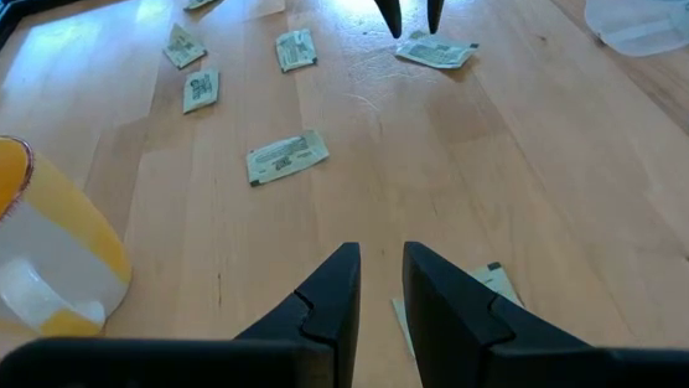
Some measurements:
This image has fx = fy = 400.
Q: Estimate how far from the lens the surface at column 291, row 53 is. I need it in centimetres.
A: It's about 38.1 cm away.
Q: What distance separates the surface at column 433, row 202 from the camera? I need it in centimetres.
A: Around 25.5 cm.
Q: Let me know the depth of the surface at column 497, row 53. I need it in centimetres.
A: It's 32.8 cm away.
